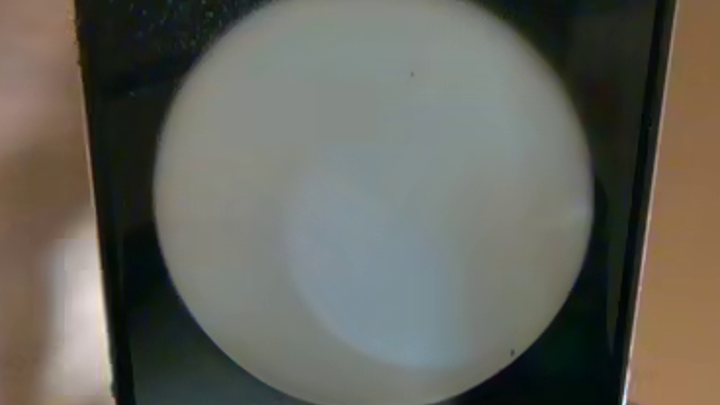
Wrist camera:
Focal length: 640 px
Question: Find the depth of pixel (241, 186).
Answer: 7.9cm

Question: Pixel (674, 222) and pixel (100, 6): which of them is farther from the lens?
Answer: pixel (674, 222)

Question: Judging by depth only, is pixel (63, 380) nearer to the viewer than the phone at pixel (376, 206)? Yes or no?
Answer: no

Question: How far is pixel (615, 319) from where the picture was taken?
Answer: 8.5cm

